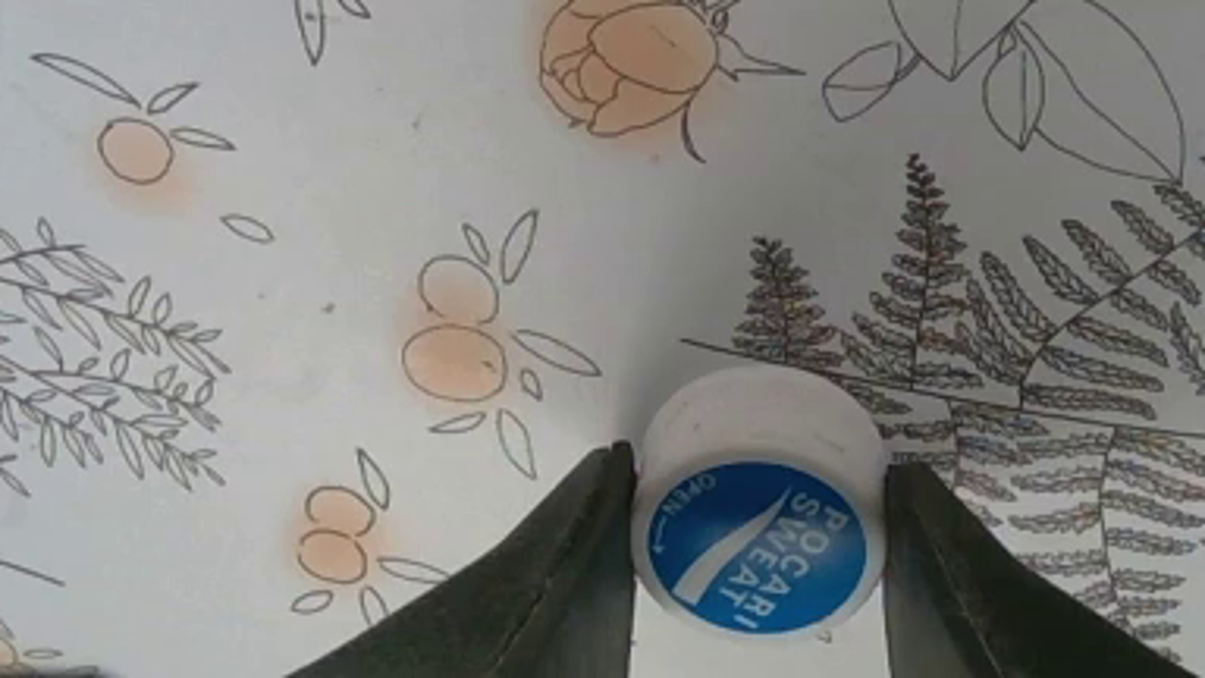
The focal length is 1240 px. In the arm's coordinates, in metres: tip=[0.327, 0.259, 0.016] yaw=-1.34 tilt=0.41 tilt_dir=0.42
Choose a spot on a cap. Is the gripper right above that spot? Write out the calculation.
Cap: pixel (760, 535)
Spot straight below the gripper: (760, 480)
Error right in the image ≈ 0.001 m
Error up in the image ≈ 0.005 m (measured in the arm's xy plane; from this camera angle, the point appears below the landing spot)
Image right, in the arm's axes = (cos(yaw), sin(yaw)) = (cos(-1.34), sin(-1.34)) = (0.229, -0.973)
Image up, in the arm's axes = (-sin(yaw), cos(yaw)) = (0.973, 0.229)
Move = error right · image right + error up · image up = 0.001 · (0.229, -0.973) + 0.005 · (0.973, 0.229) = (0.005, 0.000) m
Goal = tip + move = (0.327, 0.259) + (0.005, 0.000) = (0.332, 0.259) m
Distance to move = √(0.005² + 0.000²) = 0.005 m
Lined up (within 0.02 m)? 0.005 < 0.02, so yes
